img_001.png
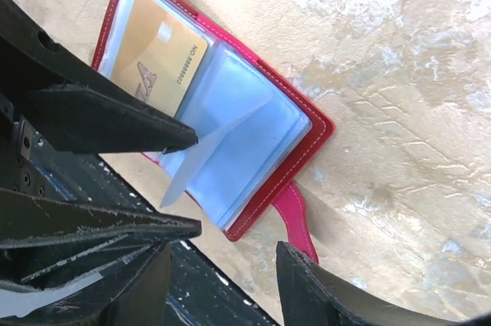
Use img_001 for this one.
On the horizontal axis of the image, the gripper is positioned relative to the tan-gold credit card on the right.
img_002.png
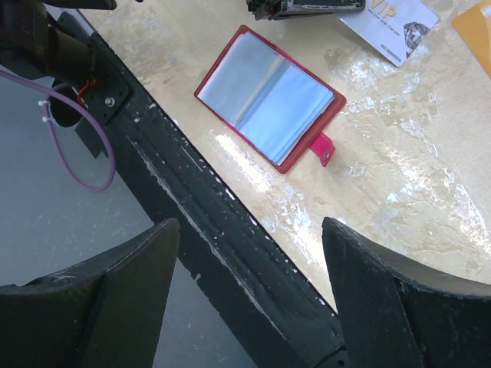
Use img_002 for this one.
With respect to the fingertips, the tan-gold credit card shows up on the right side of the frame.
